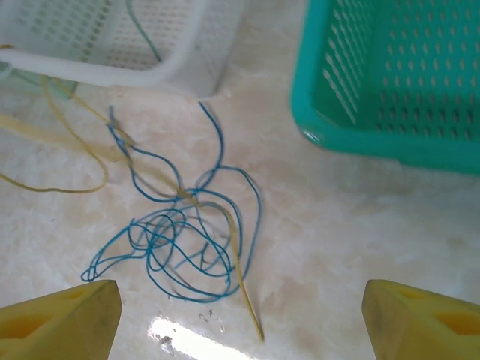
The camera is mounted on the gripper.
If this photo were flipped top-to-bottom, on which side would the white basket @ <88, 41> appear, right or left?
=> Left
Suppose a robot drags the white basket @ <88, 41> a little to the left. Relative to the image, is that toward the centre or away from the centre?
=> Away from the centre
